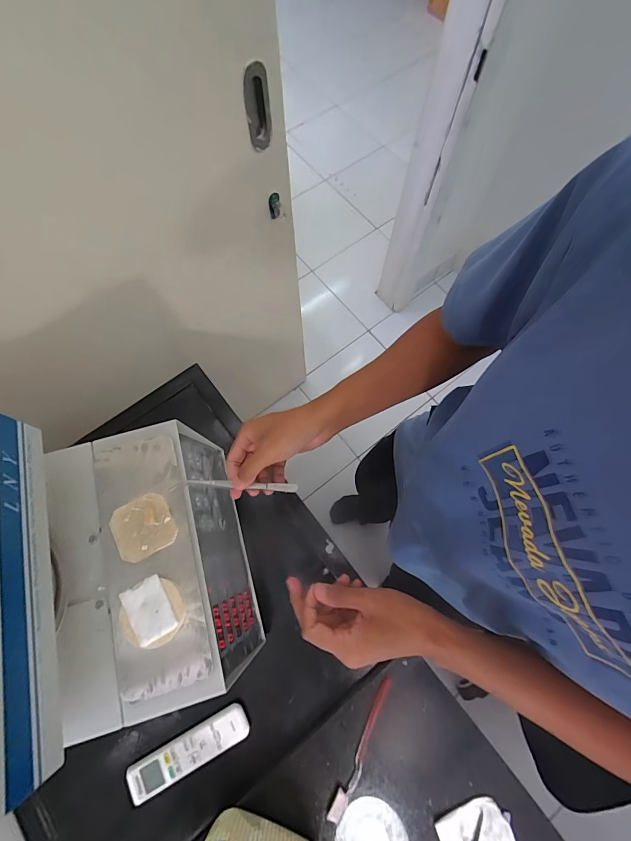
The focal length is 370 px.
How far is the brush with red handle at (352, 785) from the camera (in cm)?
54.1
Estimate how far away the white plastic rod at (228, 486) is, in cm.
42.5
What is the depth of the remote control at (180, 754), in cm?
55.2
